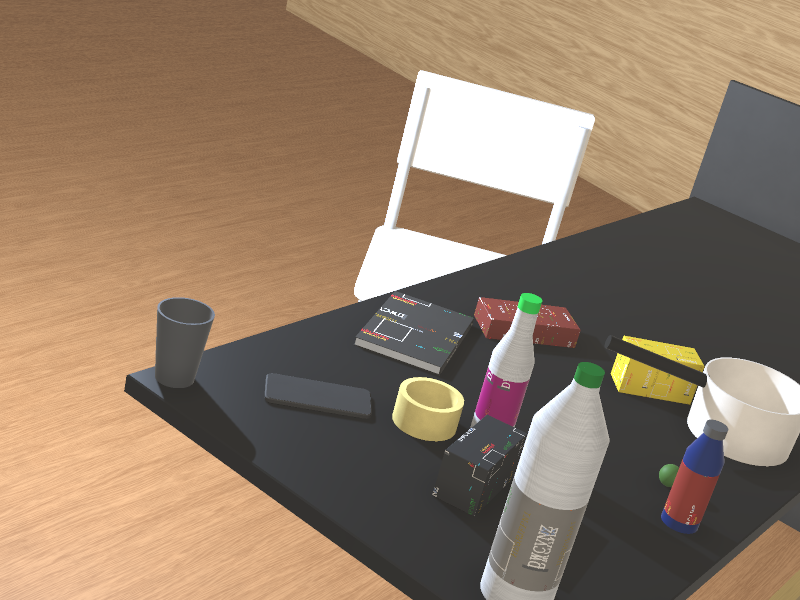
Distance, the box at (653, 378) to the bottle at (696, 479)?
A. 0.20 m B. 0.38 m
B.
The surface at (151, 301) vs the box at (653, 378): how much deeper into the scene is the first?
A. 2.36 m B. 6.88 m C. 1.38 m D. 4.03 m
C.
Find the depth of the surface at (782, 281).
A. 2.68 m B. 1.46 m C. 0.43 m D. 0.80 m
A.
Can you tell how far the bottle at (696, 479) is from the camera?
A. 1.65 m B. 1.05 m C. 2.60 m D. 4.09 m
A.
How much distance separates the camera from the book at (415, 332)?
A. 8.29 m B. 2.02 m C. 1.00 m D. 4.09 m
B.
